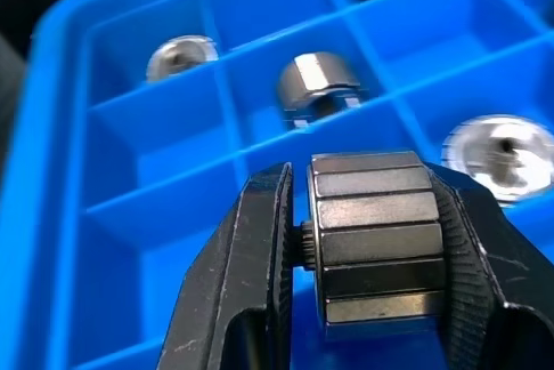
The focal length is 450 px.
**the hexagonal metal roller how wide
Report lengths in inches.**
1.0 in.

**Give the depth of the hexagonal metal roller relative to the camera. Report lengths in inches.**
3.1 in.

